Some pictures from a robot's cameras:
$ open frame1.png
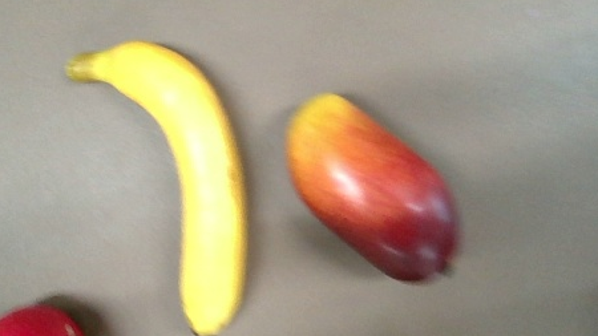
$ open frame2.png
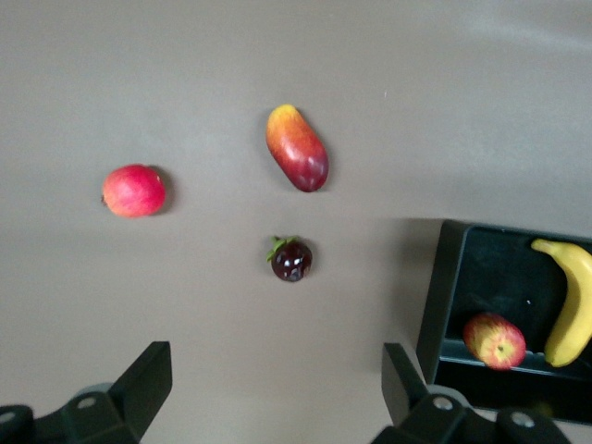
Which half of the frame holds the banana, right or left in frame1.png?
left

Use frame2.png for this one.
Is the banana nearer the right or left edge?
right

